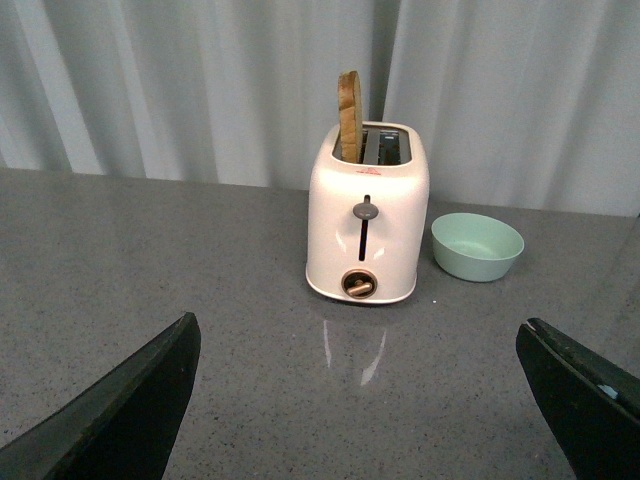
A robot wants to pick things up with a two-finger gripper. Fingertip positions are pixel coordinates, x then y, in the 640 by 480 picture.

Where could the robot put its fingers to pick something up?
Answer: [[490, 256], [532, 264]]

